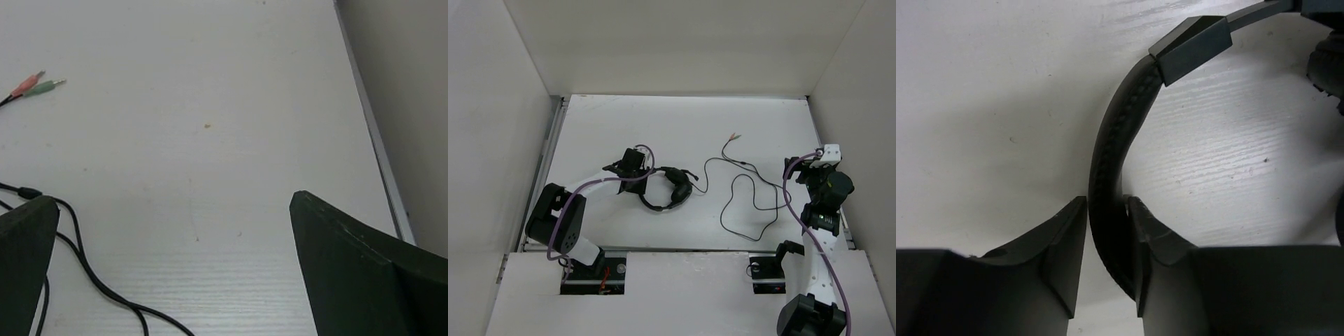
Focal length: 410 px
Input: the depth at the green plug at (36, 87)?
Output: 41 centimeters
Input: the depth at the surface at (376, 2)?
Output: 51 centimeters
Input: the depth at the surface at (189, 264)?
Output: 34 centimeters
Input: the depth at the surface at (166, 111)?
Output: 42 centimeters
